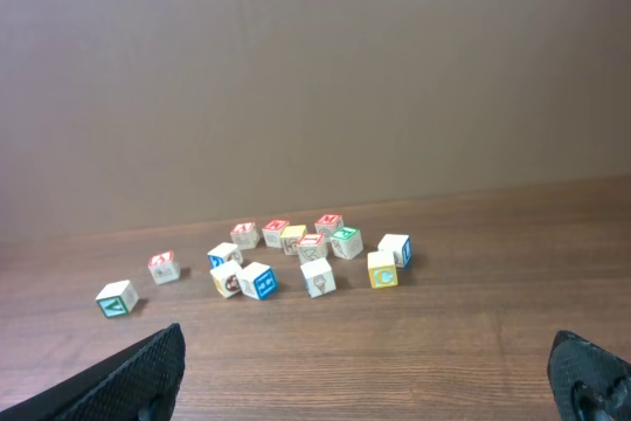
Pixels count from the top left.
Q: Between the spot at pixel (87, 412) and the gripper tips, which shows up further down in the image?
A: The spot at pixel (87, 412).
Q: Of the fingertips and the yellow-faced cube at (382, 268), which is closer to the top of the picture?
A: The yellow-faced cube at (382, 268).
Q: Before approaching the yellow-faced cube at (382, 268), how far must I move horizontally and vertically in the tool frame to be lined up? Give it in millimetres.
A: Right: 16 mm, then down: 162 mm.
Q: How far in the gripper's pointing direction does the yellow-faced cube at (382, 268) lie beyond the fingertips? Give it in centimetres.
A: Approximately 28.3 cm.
